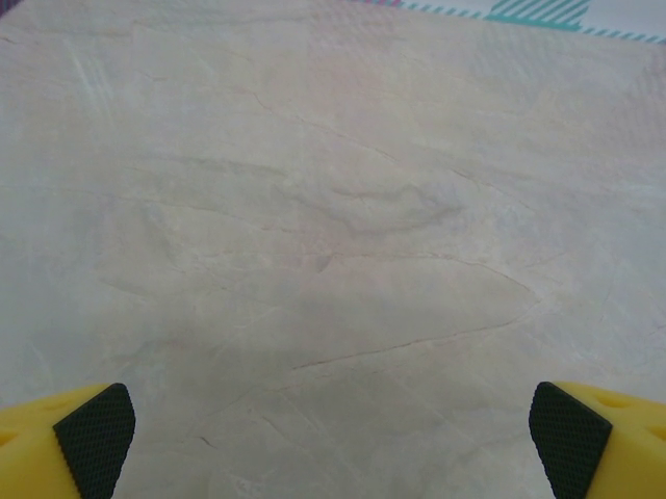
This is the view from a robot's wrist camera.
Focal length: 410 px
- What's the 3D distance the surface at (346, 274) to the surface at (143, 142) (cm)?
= 14.0
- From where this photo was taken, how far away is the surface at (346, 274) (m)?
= 0.189
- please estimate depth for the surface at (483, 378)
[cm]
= 16.6
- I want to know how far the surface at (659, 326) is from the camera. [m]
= 0.188
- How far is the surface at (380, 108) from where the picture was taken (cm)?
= 26.7
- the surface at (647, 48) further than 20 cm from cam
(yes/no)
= Yes.
